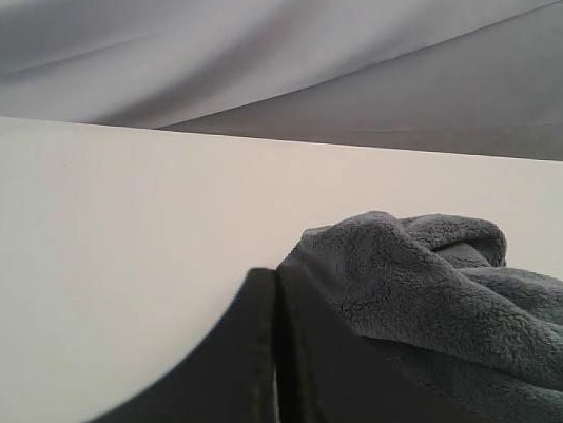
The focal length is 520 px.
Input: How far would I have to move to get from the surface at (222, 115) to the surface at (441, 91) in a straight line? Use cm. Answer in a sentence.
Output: The surface at (222, 115) and the surface at (441, 91) are 43.5 cm apart.
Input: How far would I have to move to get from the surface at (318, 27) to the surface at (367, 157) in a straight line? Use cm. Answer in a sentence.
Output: The surface at (318, 27) and the surface at (367, 157) are 41.0 cm apart.
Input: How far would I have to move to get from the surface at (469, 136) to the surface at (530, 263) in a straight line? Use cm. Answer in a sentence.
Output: The surface at (469, 136) and the surface at (530, 263) are 63.5 cm apart.
